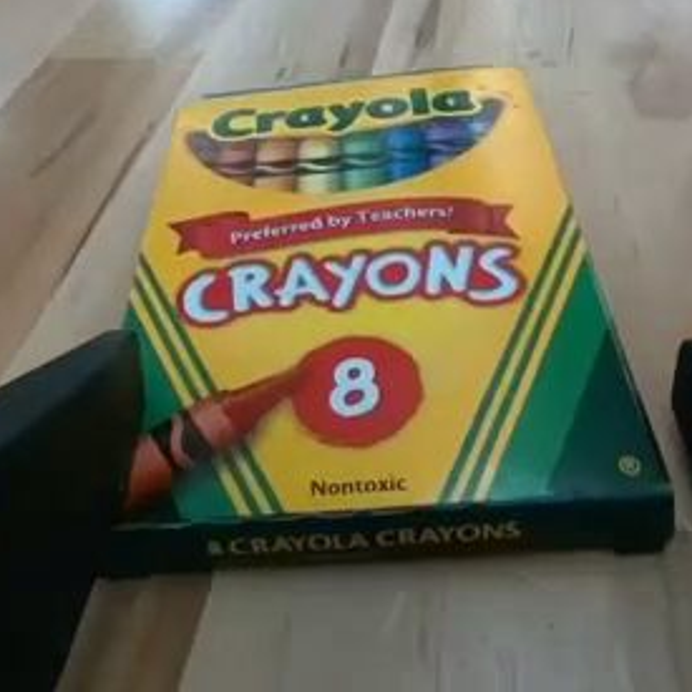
[request] Does the face-up crayon box fit in 9 cm of space side to side?
[reply] yep
